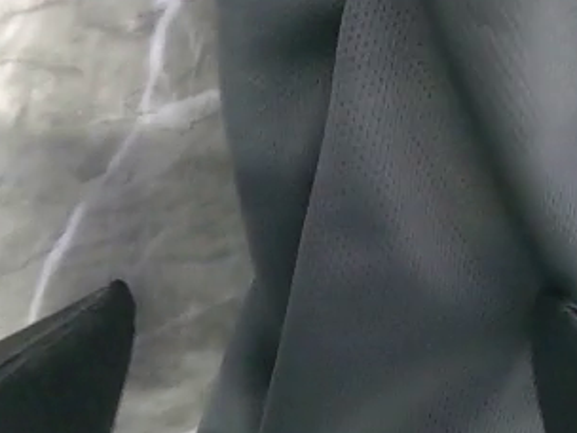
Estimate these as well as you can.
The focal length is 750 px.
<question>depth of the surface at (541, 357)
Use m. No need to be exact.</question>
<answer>Roughly 0.14 m from the viewpoint.</answer>
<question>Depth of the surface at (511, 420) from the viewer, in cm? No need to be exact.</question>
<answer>Estimated at 14 cm.</answer>
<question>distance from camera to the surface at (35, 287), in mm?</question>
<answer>It's 154 mm away.</answer>
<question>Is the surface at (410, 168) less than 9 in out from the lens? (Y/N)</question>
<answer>Y</answer>
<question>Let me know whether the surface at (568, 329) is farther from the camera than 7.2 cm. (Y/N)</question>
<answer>Y</answer>
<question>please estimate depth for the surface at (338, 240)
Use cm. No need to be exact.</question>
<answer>The camera is 13 cm from the surface at (338, 240).</answer>
